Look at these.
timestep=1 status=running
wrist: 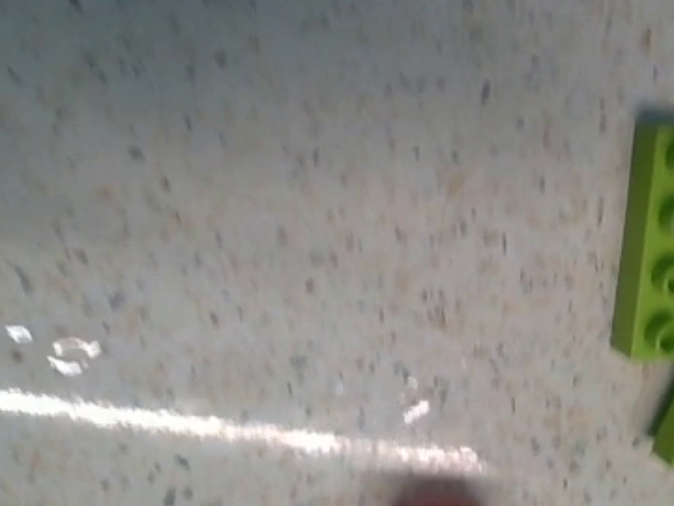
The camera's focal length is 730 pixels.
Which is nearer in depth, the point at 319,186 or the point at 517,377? the point at 319,186
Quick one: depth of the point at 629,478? 221 mm
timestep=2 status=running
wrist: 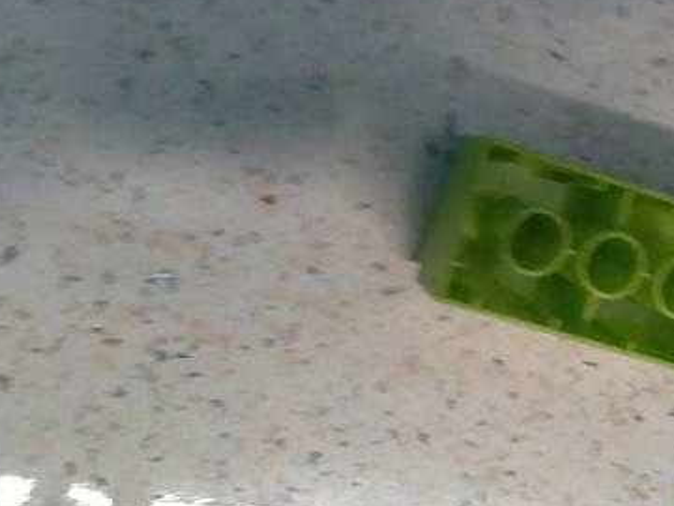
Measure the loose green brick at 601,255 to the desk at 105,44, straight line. 107 mm
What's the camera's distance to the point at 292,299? 155 mm
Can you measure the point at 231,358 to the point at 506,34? 90 mm
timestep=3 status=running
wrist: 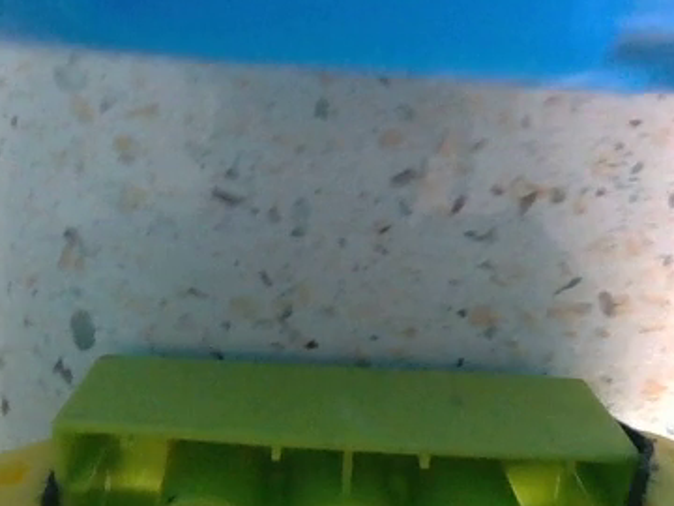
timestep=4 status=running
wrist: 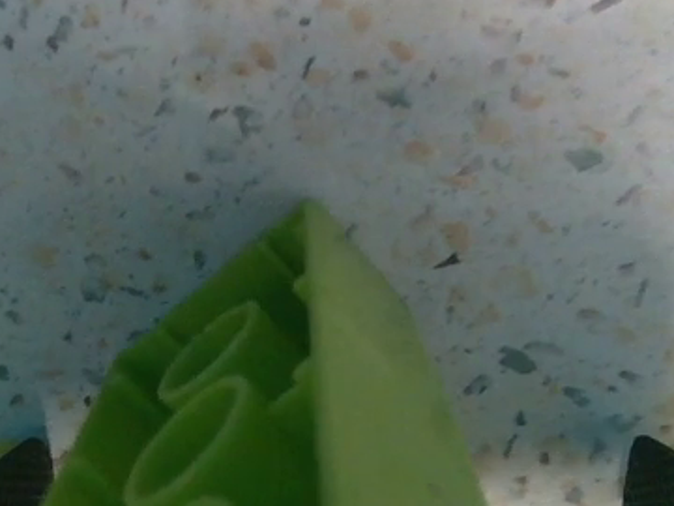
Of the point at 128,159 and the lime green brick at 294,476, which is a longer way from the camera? the point at 128,159
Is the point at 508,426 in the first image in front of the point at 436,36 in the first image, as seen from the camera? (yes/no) no
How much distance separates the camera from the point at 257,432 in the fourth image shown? 65 mm
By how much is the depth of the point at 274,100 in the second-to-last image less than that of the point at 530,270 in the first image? 105 mm
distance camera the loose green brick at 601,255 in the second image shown 143 mm
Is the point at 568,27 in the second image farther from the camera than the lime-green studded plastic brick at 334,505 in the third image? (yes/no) yes
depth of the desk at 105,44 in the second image 143 mm
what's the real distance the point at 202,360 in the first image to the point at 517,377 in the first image 86 mm
